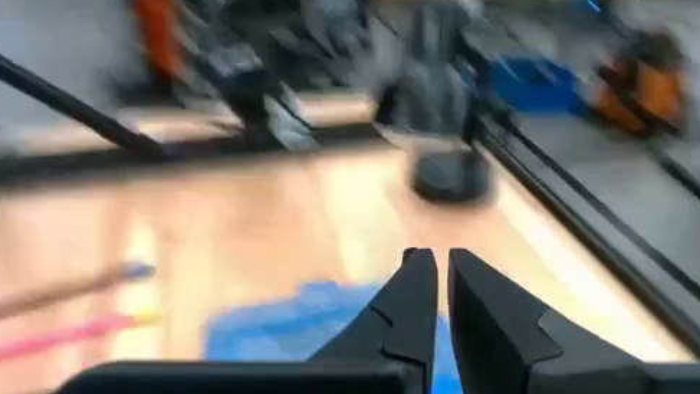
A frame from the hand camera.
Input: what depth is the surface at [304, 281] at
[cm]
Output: It's 50.9 cm away.
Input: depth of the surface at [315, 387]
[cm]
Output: Roughly 3.6 cm from the viewpoint.
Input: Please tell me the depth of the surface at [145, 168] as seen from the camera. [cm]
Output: Its depth is about 66.0 cm.
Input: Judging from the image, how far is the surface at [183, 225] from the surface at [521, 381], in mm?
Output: 564 mm
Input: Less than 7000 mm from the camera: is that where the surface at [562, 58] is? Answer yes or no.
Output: yes
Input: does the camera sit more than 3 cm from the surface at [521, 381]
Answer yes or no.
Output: yes
